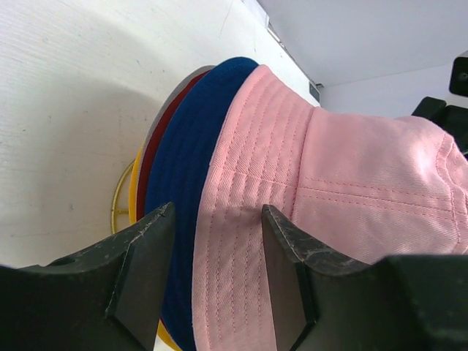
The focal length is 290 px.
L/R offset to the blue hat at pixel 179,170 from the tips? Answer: 2.2 cm to the left
